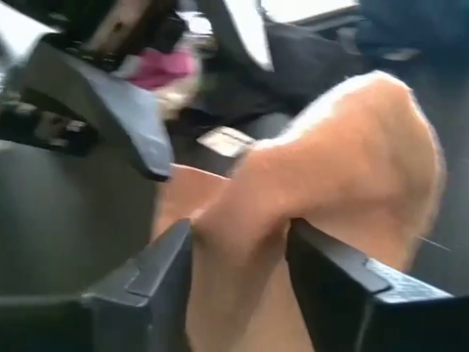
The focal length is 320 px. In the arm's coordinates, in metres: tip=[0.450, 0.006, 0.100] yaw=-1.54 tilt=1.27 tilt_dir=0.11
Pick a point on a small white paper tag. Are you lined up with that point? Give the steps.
Small white paper tag: at (227, 141)
Where the gripper would land if lowered vertically: (241, 231)
Offset right in the picture ≈ -0.018 m
Offset up in the picture ≈ 0.218 m
Picture right, in the arm's axes = (cos(yaw), sin(yaw)) = (cos(-1.54), sin(-1.54)) = (0.031, -1.000)
Picture up, in the arm's axes = (-sin(yaw), cos(yaw)) = (1.000, 0.031)
Move = offset right × picture right + offset up × picture up = -0.018 × (0.031, -1.000) + 0.218 × (1.000, 0.031) = (0.217, 0.025) m
Goal = tip + move = (0.450, 0.006) + (0.217, 0.025) = (0.667, 0.031) m
Length of the move = √(0.217² + 0.025²) = 0.218 m
Lined up (within 0.02 m)? 0.218 ≥ 0.02, so no
